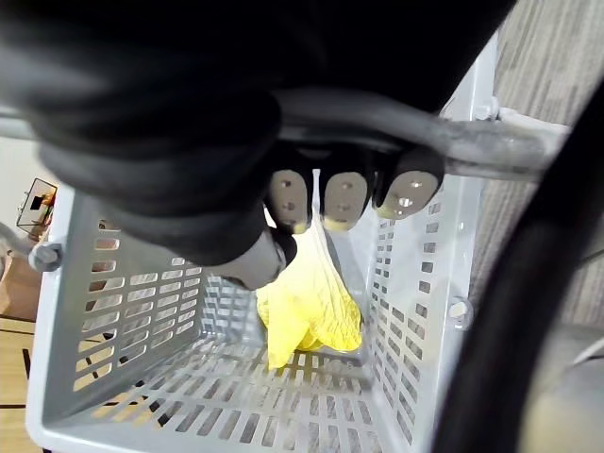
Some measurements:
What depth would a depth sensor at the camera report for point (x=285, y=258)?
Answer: The camera sees point (x=285, y=258) at a depth of 11.1 cm.
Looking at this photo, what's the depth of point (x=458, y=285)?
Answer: In this image, the depth of point (x=458, y=285) is roughly 13.3 cm.
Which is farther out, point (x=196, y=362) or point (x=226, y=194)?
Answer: Of point (x=196, y=362) and point (x=226, y=194), the one with the larger depth is point (x=196, y=362).
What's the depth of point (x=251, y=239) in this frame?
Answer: Point (x=251, y=239) sits 7.9 cm from the camera.
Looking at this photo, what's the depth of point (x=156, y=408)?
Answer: Seen from the camera, point (x=156, y=408) lies at a depth of 22.0 cm.
